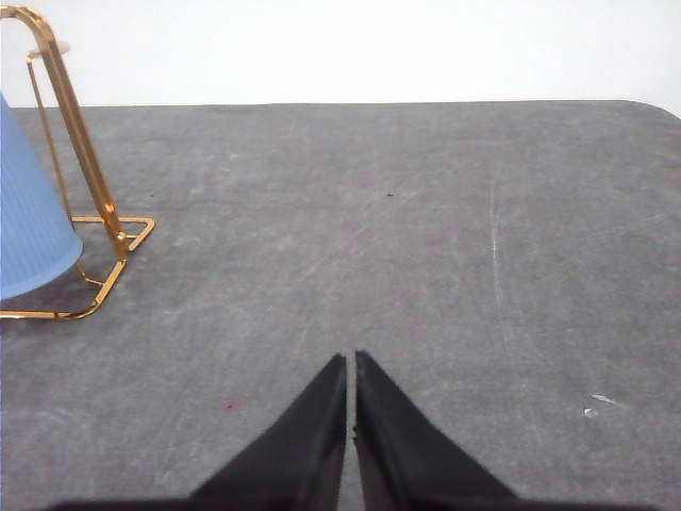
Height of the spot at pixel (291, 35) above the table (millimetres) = 87
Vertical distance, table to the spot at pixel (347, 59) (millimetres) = 57
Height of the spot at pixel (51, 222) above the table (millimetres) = 68
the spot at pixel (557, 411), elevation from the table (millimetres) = 0
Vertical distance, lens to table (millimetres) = 204
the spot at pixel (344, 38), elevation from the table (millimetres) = 83
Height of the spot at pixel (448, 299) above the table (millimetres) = 0
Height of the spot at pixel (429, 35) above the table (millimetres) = 85
